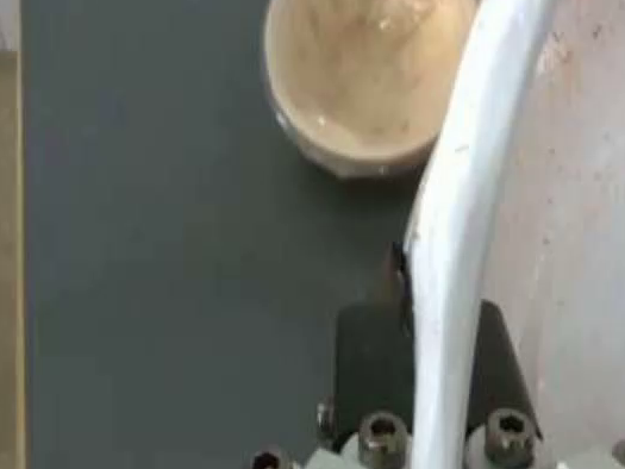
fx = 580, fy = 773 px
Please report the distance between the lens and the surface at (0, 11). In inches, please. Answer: 53.1 in.
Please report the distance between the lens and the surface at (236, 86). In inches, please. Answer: 17.4 in.
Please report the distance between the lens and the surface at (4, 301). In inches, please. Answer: 44.4 in.
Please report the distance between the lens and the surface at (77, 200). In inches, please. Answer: 15.1 in.
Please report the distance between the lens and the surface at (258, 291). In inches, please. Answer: 14.8 in.
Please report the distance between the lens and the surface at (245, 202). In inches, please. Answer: 15.8 in.
